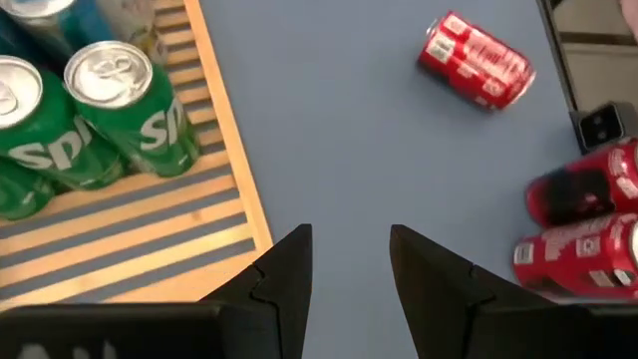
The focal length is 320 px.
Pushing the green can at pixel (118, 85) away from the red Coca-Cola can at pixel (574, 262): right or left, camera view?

left

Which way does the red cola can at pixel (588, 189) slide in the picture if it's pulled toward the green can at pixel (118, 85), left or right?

left

